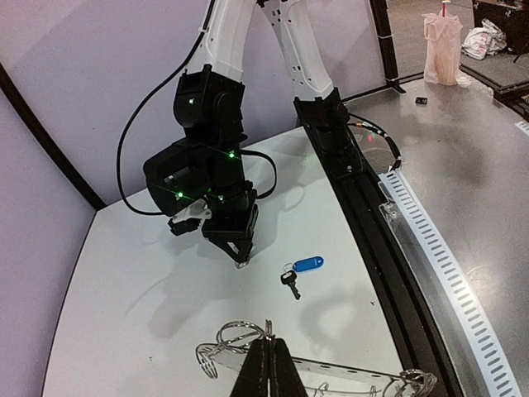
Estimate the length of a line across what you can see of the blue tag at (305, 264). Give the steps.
True span ≈ 4.9 cm
Edge pixels: (293, 268), (323, 260)
Span in the image = √((323 − 293)² + (268 − 260)²) = 31 px
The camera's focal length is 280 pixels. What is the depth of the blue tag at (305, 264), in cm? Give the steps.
Depth = focal length × true span ÷ span in the image = 280 × 4.9 ÷ 31 = 44.3 cm
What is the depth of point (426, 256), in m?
0.35
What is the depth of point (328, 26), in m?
0.60
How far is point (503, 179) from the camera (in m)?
0.37
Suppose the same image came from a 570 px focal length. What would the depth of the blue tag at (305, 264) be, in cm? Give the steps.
Depth = focal length × true span ÷ span in the image = 570 × 4.9 ÷ 31 = 90.1 cm
